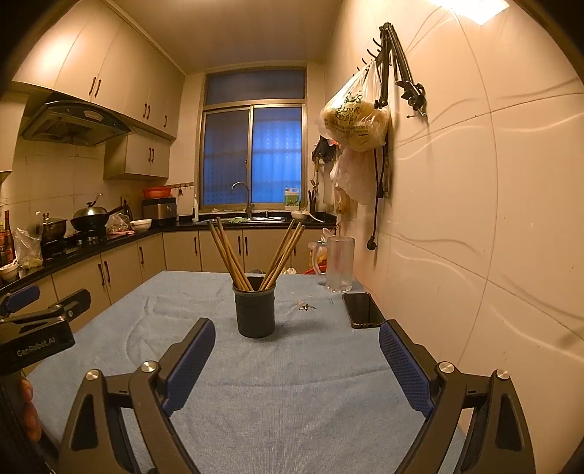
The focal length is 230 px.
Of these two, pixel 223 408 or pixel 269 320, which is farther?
pixel 269 320

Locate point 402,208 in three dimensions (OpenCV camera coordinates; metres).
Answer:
(0.320, -0.147, 0.609)

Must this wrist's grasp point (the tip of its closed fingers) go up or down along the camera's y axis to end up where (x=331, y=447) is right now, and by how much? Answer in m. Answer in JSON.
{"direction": "down", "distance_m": 0.173}

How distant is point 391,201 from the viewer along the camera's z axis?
690 millimetres

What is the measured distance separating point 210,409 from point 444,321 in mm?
468

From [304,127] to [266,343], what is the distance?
7.090 feet

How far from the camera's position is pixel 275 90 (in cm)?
190.7

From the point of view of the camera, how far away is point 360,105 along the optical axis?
0.582 m

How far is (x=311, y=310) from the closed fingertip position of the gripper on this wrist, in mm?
396

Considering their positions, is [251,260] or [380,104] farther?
[251,260]

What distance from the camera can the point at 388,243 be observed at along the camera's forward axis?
28.59 inches

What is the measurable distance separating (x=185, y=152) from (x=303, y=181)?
50.67 inches

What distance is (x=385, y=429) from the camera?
0.196m

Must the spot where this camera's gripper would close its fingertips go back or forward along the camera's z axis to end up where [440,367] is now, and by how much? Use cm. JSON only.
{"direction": "back", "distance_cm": 6.3}

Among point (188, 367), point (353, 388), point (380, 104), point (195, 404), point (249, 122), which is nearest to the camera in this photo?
point (188, 367)

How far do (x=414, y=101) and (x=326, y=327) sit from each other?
1.954 feet

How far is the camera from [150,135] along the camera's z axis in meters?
1.528

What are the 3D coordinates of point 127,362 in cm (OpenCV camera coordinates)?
(-28.5, 17.8, 27.0)

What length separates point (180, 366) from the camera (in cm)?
7.2

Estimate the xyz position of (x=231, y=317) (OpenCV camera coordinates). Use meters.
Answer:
(-0.140, 0.132, 0.466)

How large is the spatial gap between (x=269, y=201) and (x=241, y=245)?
76.2cm

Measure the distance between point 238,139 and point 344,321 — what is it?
220.7 cm

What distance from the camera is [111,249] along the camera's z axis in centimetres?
100.5

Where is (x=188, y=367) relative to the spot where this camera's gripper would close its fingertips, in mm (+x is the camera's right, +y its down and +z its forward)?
(-45, 9, -52)

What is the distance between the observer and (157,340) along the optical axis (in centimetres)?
34.9

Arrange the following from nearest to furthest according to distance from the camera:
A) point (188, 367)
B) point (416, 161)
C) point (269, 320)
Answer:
point (188, 367)
point (269, 320)
point (416, 161)

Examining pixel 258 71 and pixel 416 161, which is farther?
pixel 258 71
